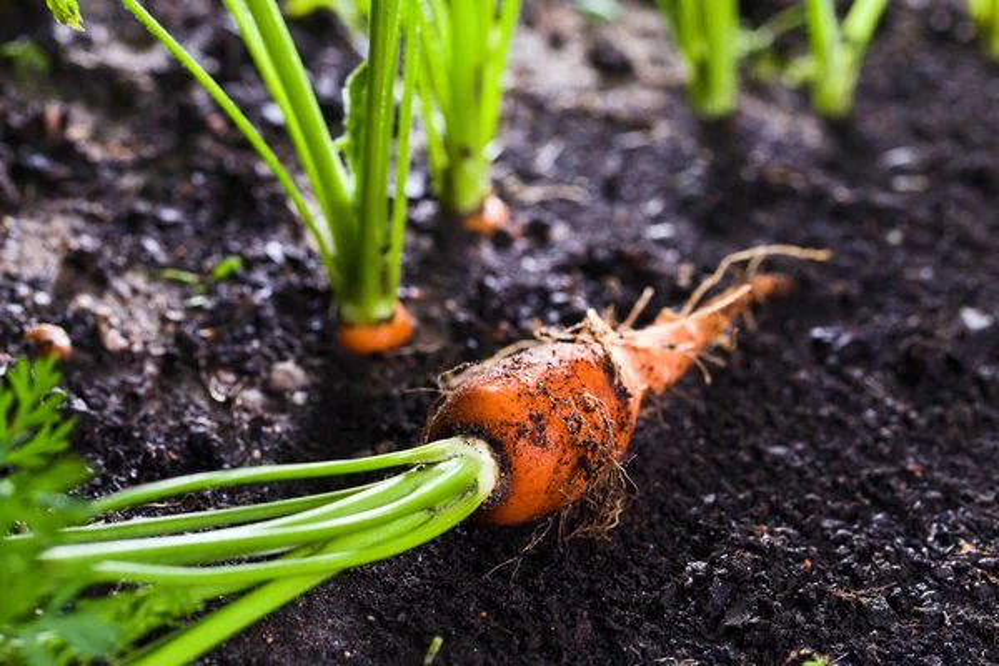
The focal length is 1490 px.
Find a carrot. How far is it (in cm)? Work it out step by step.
Location: (588, 393)
Endpoints: (478, 513), (818, 250)
Size in pixels = sqrt((818 - 478)^2 + (513 - 250)^2) = 430 px
True size ≈ 11.5 cm
Depth = focal length * true size / size in pixels = 1490 * 11.5 / 430 = 39.8 cm
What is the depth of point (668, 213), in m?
0.538
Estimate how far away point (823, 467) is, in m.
0.430
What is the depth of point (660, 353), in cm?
44.2
